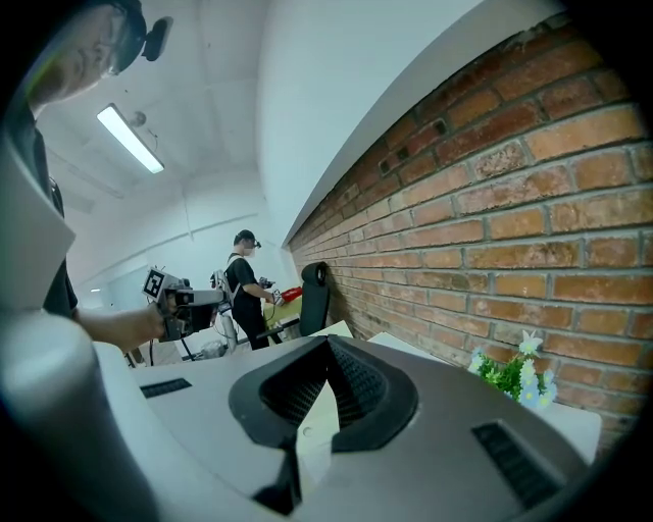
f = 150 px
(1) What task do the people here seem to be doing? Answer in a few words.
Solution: Working with handheld gripper devices
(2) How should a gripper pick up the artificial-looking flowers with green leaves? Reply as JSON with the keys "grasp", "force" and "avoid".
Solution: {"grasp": "low down, below the blooms", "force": "gentle", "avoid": "crushing the petals"}
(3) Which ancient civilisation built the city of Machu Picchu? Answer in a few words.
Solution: The Inca
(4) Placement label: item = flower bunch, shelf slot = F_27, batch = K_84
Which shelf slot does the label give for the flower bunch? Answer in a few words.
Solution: Slot F_27
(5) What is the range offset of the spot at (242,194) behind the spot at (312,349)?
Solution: About 2.38 m further away.
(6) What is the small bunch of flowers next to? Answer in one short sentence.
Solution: The flowers are next to the brick wall.
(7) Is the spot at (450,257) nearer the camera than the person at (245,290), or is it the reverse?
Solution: The spot at (450,257) is closer to the camera.
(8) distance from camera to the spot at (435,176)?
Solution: The depth is 0.29 m.
